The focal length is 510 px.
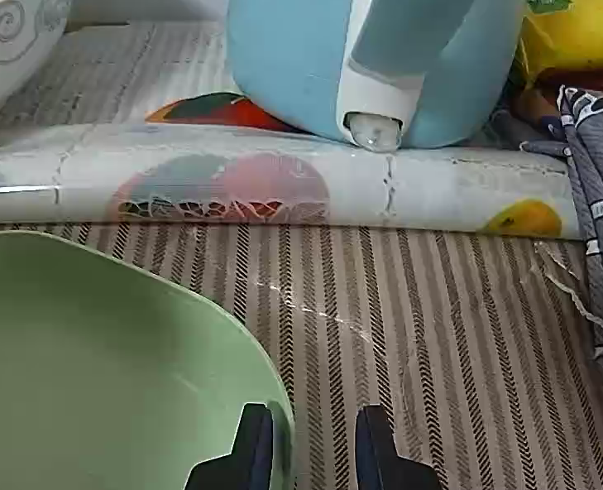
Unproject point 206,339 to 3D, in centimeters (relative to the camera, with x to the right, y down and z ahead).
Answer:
(-2.6, 2.6, 13.8)

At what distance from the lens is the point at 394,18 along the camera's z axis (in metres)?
0.140

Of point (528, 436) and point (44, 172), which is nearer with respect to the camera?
point (528, 436)

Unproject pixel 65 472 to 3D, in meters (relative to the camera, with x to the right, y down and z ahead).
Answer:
(-0.070, 0.065, 0.127)

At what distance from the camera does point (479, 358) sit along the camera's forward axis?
0.558ft

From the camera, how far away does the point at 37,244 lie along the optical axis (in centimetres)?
14.5

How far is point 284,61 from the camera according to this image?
20.8 centimetres

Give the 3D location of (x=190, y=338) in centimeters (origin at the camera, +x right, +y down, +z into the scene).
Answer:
(-3.2, 2.6, 14.1)

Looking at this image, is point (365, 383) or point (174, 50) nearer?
point (365, 383)

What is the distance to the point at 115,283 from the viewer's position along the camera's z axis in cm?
14.5

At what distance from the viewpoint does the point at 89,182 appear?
0.572 feet

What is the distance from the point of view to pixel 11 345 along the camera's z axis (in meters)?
0.147

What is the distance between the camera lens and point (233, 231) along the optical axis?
19.4 cm

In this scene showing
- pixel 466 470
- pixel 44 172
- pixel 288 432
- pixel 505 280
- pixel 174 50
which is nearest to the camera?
pixel 288 432

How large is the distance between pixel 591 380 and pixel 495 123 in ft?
0.472

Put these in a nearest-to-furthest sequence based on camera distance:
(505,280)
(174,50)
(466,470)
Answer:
(466,470) → (505,280) → (174,50)

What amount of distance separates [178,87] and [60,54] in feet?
0.305

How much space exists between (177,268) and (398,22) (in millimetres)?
112

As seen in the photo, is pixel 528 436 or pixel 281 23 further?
pixel 281 23

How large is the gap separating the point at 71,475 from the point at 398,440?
0.329ft

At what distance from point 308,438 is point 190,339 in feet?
0.151

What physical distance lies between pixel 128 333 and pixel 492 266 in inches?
5.57

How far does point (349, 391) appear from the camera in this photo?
157mm
